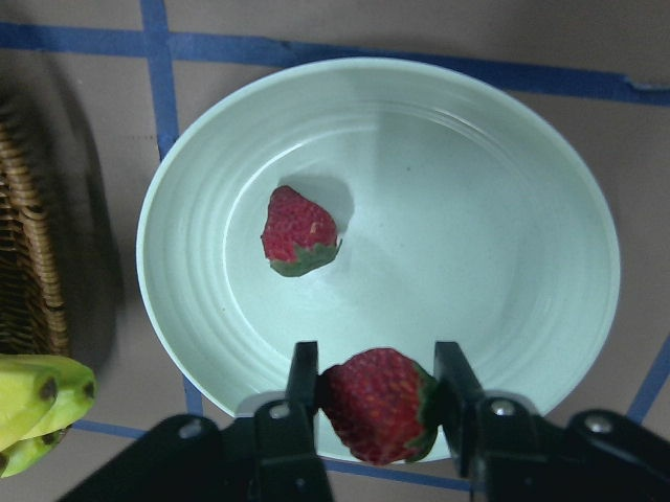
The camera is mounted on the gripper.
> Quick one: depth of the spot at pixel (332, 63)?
It's roughly 159 mm from the lens.
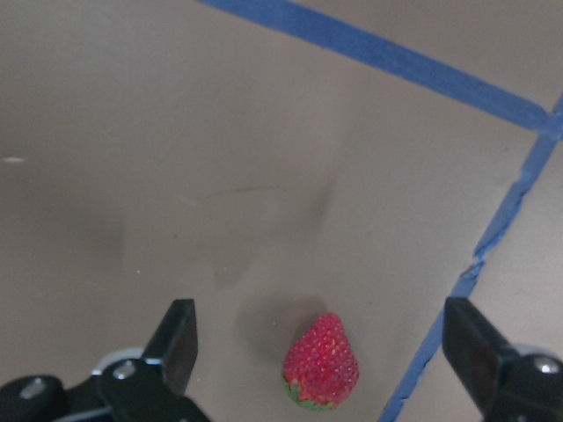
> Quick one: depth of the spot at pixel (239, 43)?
It's roughly 136 mm from the lens.
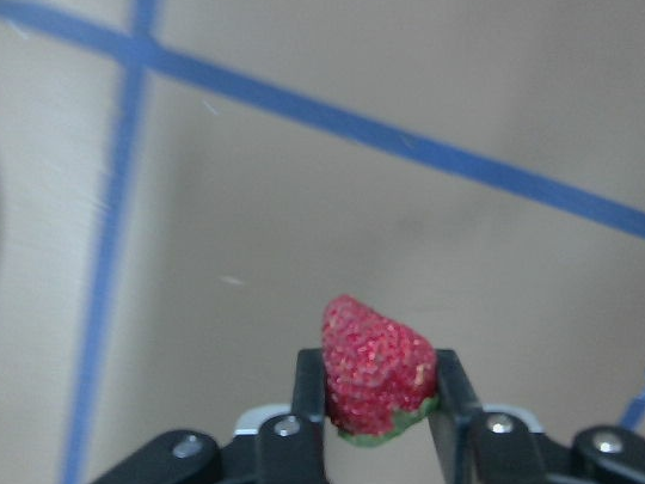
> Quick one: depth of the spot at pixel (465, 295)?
It's roughly 220 mm from the lens.
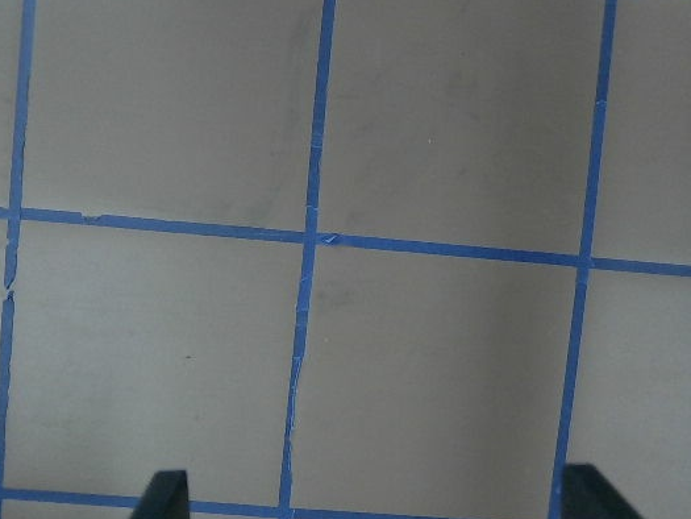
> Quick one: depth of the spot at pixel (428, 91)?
It's roughly 512 mm from the lens.
